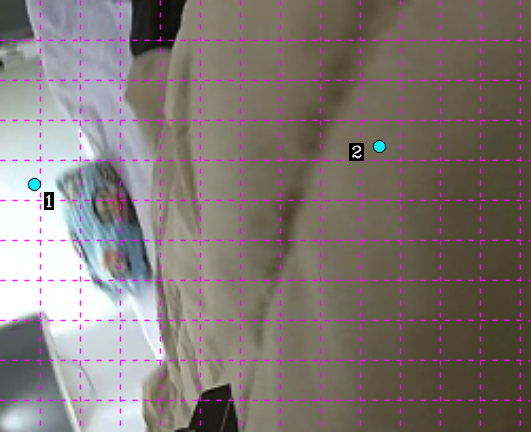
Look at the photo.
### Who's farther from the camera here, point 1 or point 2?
point 1

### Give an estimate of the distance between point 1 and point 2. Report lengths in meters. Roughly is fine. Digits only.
2.3

